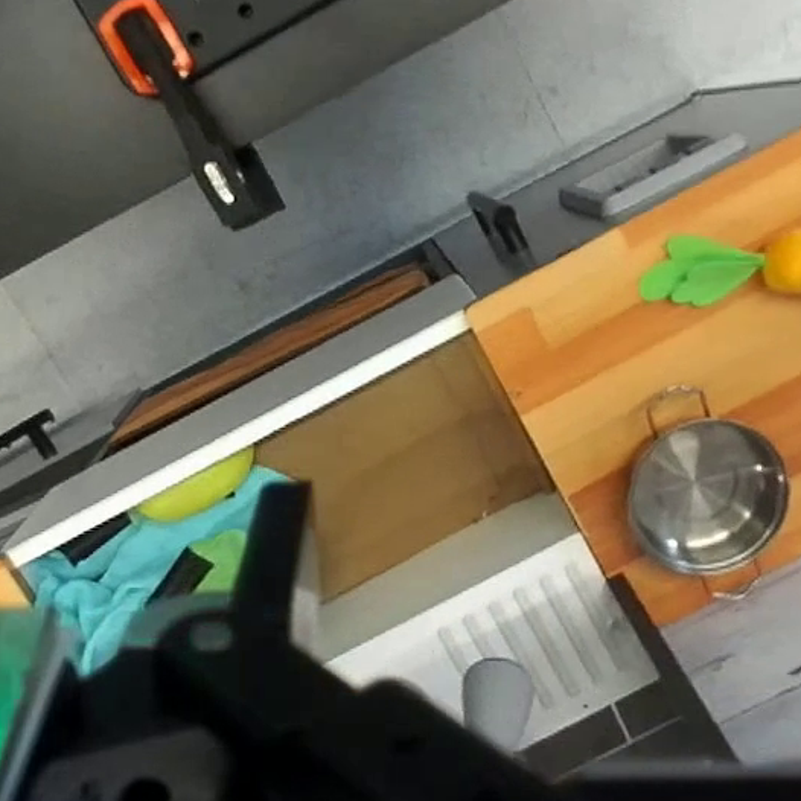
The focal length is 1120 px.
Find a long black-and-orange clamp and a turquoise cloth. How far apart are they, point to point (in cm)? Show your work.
Long black-and-orange clamp: pixel (153, 61), depth ≈ 48.0 cm
Turquoise cloth: pixel (92, 590), depth ≈ 72.8 cm
Difference in the image plane ≈ 28.9 cm
Depth difference = 72.8 - 48.0 = 24.8 cm
Straight-line distance = √(difference in the image plane² + depth difference²) = √(28.9² + 24.8²) = 38.1 cm
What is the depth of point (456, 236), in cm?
105.3
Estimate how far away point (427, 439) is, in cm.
79.4
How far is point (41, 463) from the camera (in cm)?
102.1
